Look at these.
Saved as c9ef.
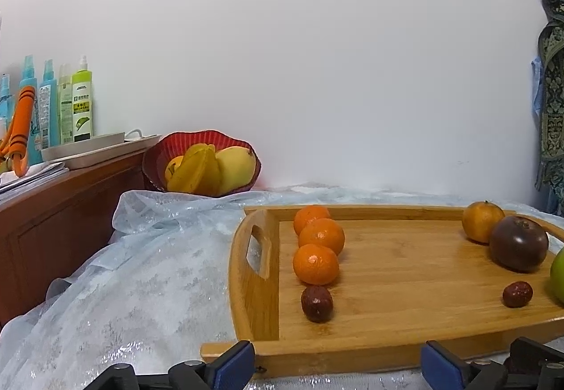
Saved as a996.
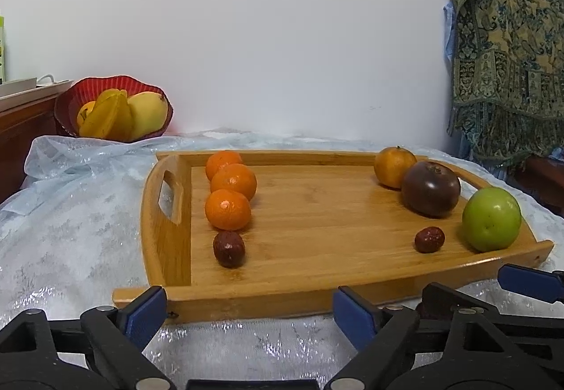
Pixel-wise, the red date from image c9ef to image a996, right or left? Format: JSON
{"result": "left"}
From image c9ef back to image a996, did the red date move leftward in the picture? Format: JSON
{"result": "yes"}
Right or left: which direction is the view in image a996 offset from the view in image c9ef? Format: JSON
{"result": "right"}
